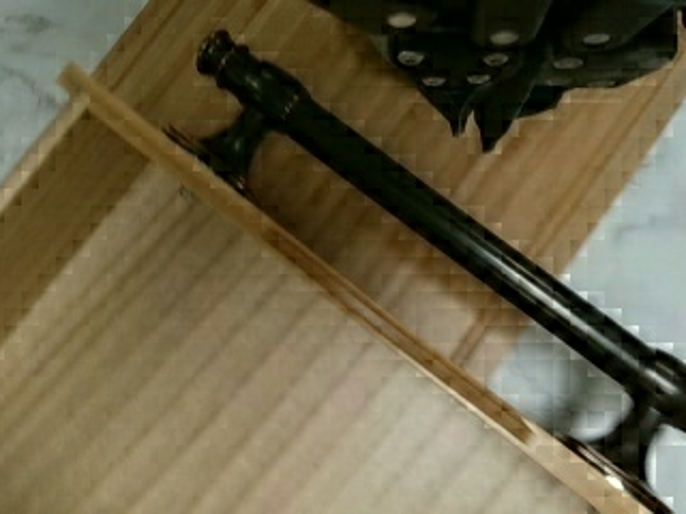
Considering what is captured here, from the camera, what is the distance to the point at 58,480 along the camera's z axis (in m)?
0.369

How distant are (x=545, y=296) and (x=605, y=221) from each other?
11.8cm

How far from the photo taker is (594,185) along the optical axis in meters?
0.380

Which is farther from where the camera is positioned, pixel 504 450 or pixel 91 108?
pixel 504 450

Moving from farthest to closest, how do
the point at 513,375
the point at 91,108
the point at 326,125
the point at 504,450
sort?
1. the point at 513,375
2. the point at 504,450
3. the point at 326,125
4. the point at 91,108

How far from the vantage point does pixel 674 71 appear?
38.6 centimetres

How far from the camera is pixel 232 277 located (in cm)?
37.7

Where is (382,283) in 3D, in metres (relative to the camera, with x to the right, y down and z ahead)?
(0.023, 0.016, 0.382)

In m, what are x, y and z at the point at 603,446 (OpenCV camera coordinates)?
(0.116, 0.085, 0.296)

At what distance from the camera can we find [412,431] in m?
0.359

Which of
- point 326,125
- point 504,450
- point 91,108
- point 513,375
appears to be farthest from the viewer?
point 513,375

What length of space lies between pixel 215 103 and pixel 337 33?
0.086 m

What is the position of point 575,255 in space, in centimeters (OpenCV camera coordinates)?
(13.2, -0.1, 37.5)

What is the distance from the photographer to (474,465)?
0.353 metres

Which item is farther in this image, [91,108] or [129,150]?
[129,150]

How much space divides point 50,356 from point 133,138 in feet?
0.502

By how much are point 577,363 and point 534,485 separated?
2.90 inches

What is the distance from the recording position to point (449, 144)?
0.389 metres

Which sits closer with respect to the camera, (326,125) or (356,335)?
(326,125)

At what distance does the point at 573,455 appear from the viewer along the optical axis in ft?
0.897

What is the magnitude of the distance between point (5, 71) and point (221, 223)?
188 millimetres

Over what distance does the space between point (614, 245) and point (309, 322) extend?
18.6 centimetres

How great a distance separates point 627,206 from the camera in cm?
39.5
